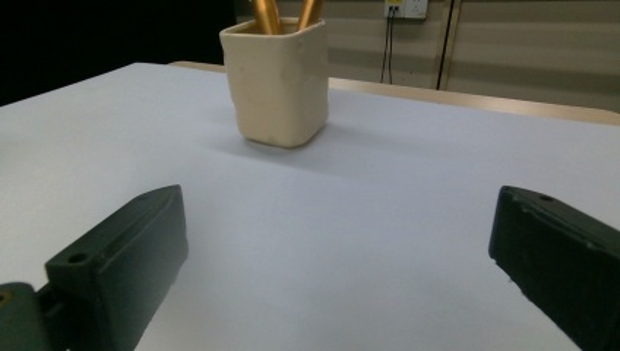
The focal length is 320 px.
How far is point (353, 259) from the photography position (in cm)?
20.3

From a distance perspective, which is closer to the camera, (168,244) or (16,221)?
(168,244)

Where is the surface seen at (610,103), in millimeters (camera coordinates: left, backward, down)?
(-1137, -1193, -270)

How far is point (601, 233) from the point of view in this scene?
0.215 ft

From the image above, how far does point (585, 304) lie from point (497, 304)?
0.124m

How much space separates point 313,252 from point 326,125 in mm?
185

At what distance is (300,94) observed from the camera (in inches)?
11.26

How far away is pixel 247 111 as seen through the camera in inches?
12.15

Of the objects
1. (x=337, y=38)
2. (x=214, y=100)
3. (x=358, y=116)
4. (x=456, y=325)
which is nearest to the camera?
(x=456, y=325)

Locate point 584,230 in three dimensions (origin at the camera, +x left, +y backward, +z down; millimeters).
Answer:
(-58, -67, 12)

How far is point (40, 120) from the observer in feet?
1.390

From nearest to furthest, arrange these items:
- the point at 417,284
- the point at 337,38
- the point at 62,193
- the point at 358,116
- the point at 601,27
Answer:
the point at 417,284 → the point at 62,193 → the point at 358,116 → the point at 601,27 → the point at 337,38

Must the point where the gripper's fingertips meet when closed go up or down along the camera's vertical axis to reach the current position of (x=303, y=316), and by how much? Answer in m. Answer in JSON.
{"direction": "down", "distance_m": 0.071}

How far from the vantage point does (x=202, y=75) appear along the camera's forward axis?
0.541 m

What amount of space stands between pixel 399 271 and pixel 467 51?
1.396 meters

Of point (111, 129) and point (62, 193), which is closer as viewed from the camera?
point (62, 193)

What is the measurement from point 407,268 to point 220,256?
12.1cm

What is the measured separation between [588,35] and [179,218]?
5.062 ft

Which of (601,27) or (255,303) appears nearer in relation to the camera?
(255,303)

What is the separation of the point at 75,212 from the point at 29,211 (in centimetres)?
4.2

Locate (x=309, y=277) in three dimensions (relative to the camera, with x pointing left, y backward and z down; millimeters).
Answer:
(0, -194, 62)

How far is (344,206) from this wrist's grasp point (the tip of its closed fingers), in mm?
135

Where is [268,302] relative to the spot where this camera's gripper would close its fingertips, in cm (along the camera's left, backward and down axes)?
(3.2, -6.9, 6.6)

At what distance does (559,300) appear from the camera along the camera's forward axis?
0.232 feet

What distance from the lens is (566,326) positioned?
0.069 meters

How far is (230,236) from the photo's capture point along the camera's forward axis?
8.89 inches

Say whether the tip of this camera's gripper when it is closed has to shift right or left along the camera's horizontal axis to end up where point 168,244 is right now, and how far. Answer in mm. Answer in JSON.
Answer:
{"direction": "left", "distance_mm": 44}
